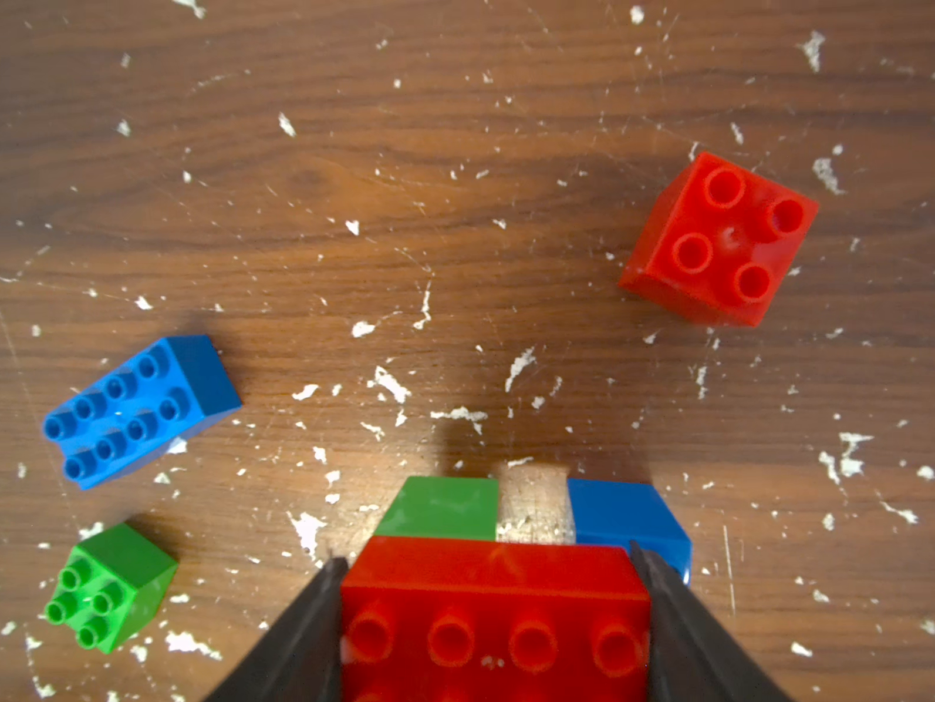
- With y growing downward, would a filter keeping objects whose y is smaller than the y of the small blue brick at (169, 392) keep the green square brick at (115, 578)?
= no
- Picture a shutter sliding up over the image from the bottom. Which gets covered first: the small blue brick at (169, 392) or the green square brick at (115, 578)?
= the green square brick
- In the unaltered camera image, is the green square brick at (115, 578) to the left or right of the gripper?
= left
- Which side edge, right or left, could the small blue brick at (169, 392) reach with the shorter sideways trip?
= left
